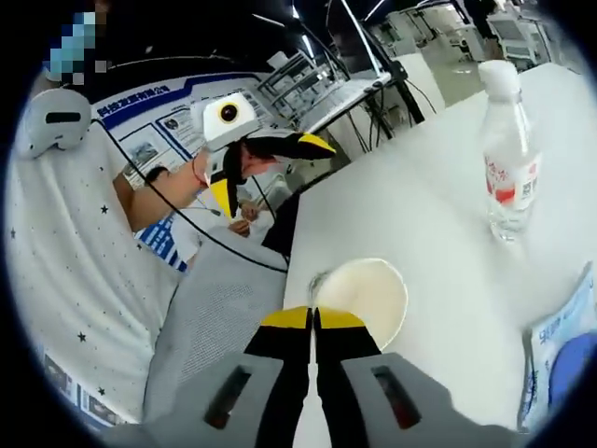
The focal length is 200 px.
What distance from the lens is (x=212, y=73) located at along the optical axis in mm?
2615

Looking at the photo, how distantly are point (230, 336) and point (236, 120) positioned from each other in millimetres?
298

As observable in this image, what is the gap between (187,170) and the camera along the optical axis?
0.307 m

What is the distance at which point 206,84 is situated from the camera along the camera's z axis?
7.898 ft

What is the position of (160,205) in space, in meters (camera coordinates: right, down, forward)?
(-0.305, -0.024, 0.321)

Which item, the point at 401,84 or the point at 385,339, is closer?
the point at 385,339

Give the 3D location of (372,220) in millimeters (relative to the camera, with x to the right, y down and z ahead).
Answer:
(102, 5, 306)

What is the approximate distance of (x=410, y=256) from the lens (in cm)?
22.0

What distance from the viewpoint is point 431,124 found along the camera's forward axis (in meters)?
0.358

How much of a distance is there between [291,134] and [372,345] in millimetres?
230

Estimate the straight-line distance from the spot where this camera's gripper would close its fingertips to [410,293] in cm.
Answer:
12.3

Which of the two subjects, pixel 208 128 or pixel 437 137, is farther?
pixel 437 137

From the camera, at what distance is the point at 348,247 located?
30.4cm

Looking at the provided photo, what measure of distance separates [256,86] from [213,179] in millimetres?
4928

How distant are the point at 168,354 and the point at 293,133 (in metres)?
0.360

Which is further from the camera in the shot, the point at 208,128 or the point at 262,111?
the point at 262,111

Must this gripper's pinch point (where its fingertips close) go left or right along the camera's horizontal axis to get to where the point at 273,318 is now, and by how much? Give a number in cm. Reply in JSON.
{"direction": "left", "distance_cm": 3.0}

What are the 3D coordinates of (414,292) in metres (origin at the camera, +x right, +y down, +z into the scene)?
(0.118, 0.084, 0.186)

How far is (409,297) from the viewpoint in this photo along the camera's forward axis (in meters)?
0.188

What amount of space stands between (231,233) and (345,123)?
1642 millimetres

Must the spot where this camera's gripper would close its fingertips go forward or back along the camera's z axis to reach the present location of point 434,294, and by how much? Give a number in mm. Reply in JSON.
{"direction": "forward", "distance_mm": 41}

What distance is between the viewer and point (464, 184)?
8.61 inches

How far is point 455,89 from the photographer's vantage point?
5.447 feet

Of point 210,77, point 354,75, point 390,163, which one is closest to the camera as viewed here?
point 390,163

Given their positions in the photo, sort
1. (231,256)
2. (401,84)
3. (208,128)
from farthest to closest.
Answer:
(401,84), (231,256), (208,128)

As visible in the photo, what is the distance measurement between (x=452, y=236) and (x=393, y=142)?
30.4 cm

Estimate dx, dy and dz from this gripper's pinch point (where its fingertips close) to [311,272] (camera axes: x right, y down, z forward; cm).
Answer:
(-0.8, 3.6, 19.4)
